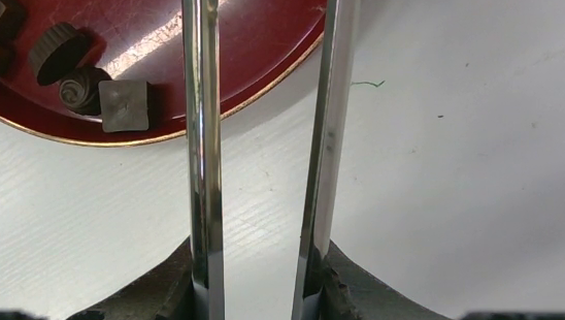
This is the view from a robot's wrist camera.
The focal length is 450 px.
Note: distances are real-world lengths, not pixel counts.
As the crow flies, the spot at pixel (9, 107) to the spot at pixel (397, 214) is 0.225 meters.
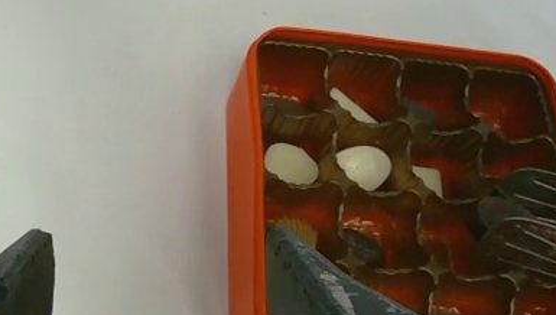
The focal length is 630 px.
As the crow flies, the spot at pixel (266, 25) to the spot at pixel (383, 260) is 0.182 meters.
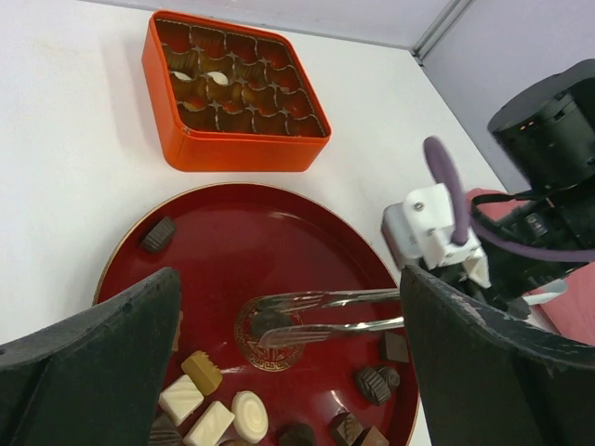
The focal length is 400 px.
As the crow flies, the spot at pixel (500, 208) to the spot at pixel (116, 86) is 0.525 meters.
